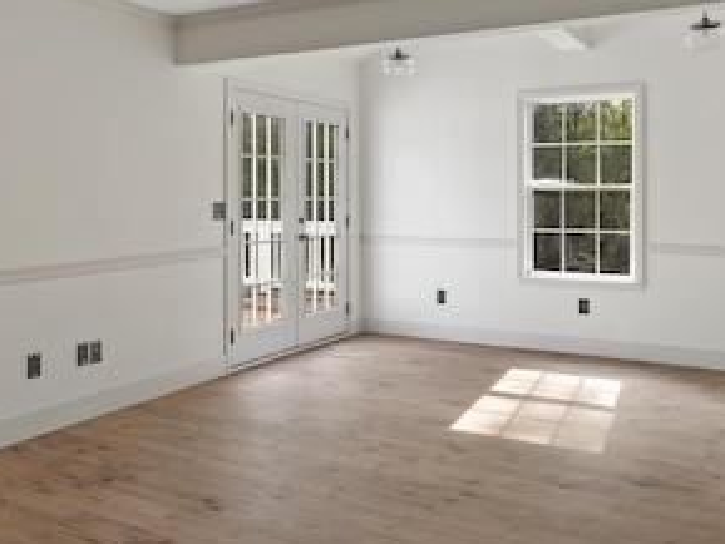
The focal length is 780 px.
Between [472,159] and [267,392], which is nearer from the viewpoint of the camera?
[267,392]

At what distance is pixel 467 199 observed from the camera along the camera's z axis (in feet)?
22.5

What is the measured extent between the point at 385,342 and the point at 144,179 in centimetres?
288

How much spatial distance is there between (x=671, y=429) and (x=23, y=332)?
3608 mm

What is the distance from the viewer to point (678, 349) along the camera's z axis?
238 inches

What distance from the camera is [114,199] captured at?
4.69 metres

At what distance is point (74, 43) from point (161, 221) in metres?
1.24

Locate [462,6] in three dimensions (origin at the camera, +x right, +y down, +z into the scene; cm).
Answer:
(52, -138, 401)

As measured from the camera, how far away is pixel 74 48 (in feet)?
14.3

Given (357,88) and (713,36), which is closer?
(713,36)

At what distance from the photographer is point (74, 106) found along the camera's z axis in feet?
14.4

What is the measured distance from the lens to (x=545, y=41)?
6198 mm

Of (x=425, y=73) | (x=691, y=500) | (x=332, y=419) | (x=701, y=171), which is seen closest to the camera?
(x=691, y=500)

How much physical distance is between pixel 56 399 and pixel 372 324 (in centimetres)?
356

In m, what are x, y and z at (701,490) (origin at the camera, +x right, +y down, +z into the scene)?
(1.50, 0.97, 3.54)

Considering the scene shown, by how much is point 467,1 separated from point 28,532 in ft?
10.5

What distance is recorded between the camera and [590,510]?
3.30 meters

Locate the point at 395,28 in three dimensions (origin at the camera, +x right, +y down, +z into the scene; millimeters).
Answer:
(172, -1321, 4185)

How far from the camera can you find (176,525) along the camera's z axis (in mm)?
3123

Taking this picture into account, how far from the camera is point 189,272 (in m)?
5.31

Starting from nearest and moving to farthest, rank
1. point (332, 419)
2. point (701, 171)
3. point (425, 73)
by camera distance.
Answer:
1. point (332, 419)
2. point (701, 171)
3. point (425, 73)

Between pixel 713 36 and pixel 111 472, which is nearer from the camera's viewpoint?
pixel 111 472

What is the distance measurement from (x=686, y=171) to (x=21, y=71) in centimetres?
465
